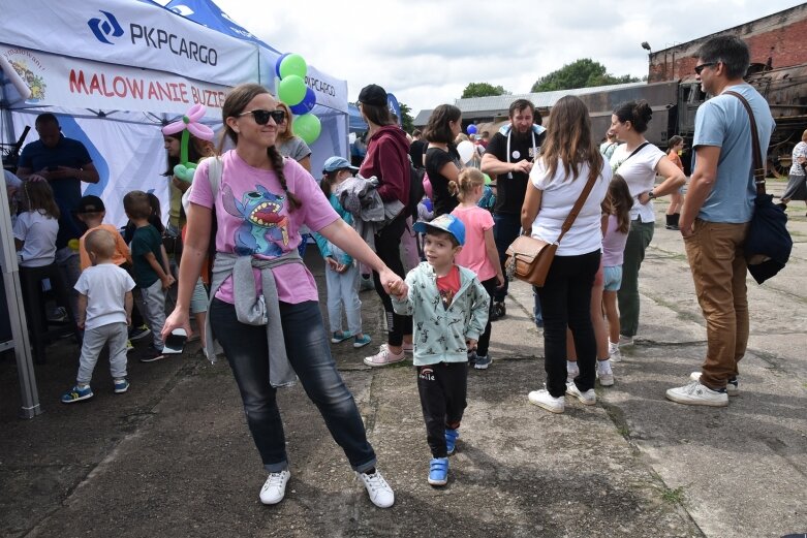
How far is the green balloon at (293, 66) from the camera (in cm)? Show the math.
Edges: (279, 66), (307, 66)
True size ≈ 31.1 cm
Size in pixels = 307 − 279 = 28 px
Focal length ≈ 590 px
Depth = focal length × true size / size in pixels = 590 × 31.1 / 28 = 655.3 cm
